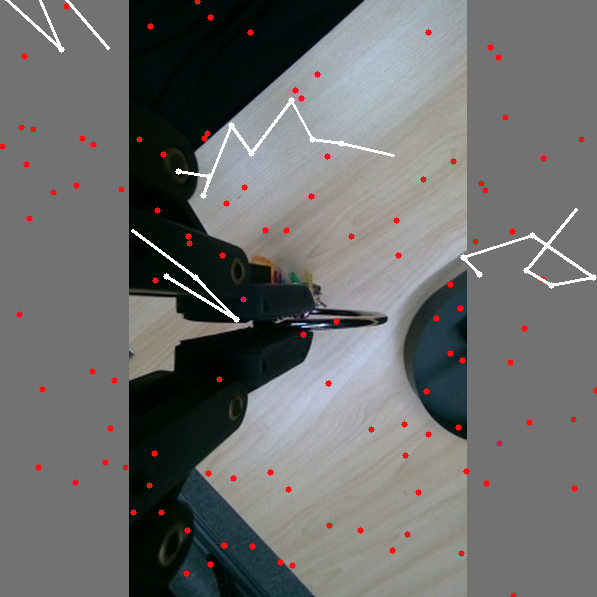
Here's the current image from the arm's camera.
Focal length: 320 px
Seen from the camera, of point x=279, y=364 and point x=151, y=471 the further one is point x=279, y=364.
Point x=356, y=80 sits 258mm from the camera.
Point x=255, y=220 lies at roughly 281mm from the camera.
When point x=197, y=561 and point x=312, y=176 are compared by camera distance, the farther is point x=197, y=561.
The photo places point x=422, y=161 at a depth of 268mm.
